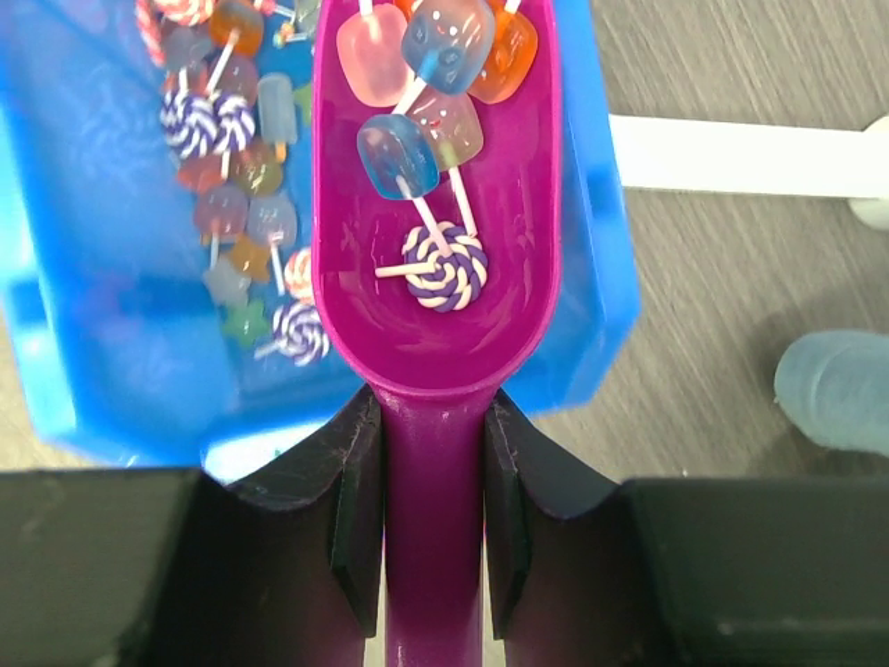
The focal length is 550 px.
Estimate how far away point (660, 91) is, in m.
0.26
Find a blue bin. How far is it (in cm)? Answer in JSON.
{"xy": [134, 381], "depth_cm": 15.0}
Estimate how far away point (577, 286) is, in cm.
15.0
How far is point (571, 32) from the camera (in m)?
0.14
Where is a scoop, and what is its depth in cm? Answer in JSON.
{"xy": [434, 367], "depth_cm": 12.5}
